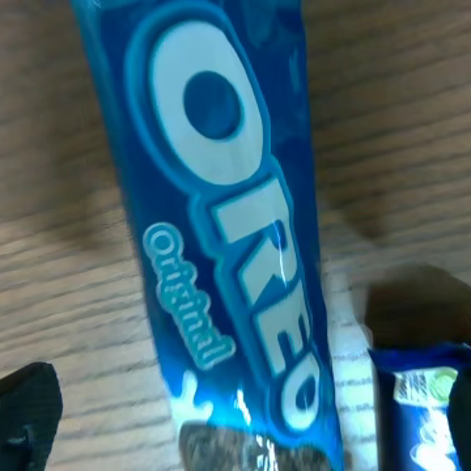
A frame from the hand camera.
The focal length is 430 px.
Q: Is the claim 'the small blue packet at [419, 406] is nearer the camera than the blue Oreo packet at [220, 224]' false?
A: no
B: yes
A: B
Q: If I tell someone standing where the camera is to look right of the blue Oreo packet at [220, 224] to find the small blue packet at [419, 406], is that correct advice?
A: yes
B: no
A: A
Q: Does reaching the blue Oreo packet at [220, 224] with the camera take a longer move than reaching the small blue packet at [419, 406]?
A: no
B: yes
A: A
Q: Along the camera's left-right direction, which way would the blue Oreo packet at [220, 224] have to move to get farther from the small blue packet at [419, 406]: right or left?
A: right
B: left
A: B
